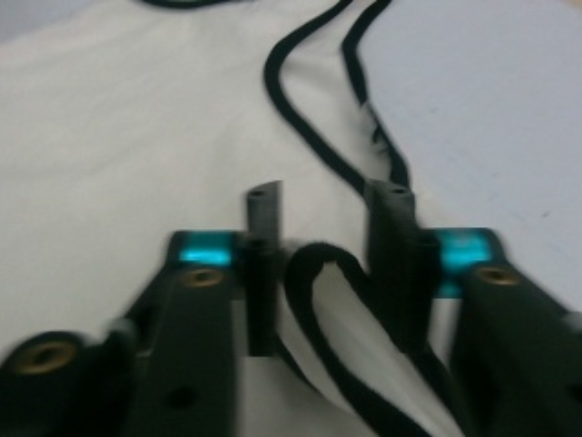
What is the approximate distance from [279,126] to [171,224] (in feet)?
0.24

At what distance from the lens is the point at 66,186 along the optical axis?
163 millimetres

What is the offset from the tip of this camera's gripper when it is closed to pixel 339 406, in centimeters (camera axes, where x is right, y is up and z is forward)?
(0.8, -5.4, 1.4)

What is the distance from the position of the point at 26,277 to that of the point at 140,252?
0.04 meters

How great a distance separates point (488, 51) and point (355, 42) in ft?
0.28

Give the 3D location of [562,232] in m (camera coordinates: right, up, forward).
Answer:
(0.120, -0.006, 0.176)

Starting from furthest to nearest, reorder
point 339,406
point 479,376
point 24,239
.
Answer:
point 24,239 → point 339,406 → point 479,376

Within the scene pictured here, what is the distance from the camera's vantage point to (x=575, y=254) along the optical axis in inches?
6.69

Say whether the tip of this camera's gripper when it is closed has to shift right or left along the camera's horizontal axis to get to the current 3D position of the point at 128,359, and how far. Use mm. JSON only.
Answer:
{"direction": "left", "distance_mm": 35}

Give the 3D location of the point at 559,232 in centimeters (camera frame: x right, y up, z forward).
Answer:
(11.8, -0.6, 17.5)

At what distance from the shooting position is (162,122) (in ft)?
0.61

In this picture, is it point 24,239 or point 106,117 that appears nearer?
point 24,239

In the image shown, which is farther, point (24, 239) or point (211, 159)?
point (211, 159)

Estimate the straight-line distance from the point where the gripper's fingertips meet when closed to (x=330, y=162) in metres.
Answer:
0.08

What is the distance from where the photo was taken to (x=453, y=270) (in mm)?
83

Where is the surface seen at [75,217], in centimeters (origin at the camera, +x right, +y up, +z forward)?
(-8.6, 0.0, 15.6)

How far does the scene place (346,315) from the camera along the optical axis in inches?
5.24

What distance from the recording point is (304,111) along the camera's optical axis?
20.0 centimetres

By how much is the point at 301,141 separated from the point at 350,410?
0.387ft

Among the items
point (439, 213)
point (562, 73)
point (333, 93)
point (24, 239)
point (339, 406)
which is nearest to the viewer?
point (339, 406)

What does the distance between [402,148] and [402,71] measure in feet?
0.19

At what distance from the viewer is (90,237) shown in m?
0.15

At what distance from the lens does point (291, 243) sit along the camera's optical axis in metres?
0.15

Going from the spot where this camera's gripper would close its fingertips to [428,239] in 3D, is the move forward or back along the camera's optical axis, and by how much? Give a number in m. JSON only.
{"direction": "back", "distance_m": 0.027}

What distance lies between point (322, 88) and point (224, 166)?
0.07 meters

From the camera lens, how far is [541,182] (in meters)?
0.19

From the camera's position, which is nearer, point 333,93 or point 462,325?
point 462,325
